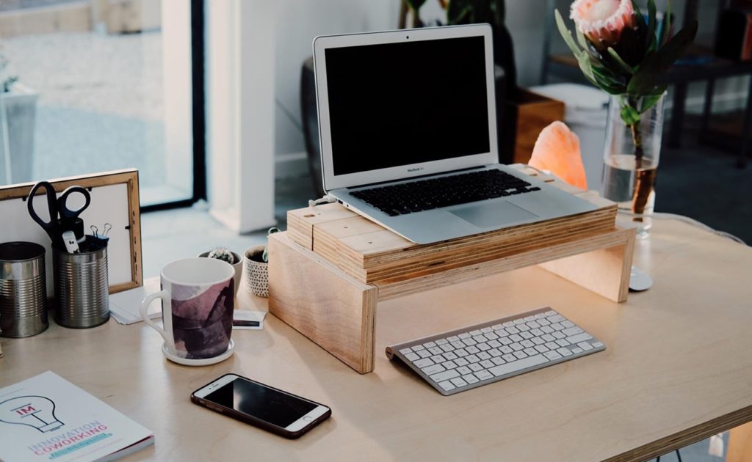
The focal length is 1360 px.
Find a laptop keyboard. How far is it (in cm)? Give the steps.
Pixel: (442, 191)
Opposite edges: (353, 195), (538, 188)
Apparent size = √((538 − 353)² + (195 − 188)²) = 185 px
Actual size ≈ 24.4 cm
Depth = focal length × actual size ÷ apparent size = 1360 × 24.4 ÷ 185 = 179.4 cm
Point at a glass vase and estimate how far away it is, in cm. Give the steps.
Pixel: (632, 162)
Opposite edges: (637, 236), (638, 100)
Apparent size = √((638 − 637)² + (236 − 100)²) = 136 px
Actual size ≈ 20.3 cm
Depth = focal length × actual size ÷ apparent size = 1360 × 20.3 ÷ 136 = 203.0 cm
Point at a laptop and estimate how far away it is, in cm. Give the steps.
Pixel: (421, 134)
Opposite edges: (316, 37), (517, 224)
Apparent size = √((517 − 316)² + (224 − 37)²) = 275 px
Actual size ≈ 36.1 cm
Depth = focal length × actual size ÷ apparent size = 1360 × 36.1 ÷ 275 = 178.5 cm
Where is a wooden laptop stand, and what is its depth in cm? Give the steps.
Pixel: (392, 268)
Opposite edges: (272, 285), (632, 240)
Apparent size = √((632 − 272)² + (285 − 240)²) = 363 px
Actual size ≈ 45.1 cm
Depth = focal length × actual size ÷ apparent size = 1360 × 45.1 ÷ 363 = 169.0 cm
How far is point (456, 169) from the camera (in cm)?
185.9
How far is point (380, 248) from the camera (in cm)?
161.3
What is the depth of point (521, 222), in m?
1.721
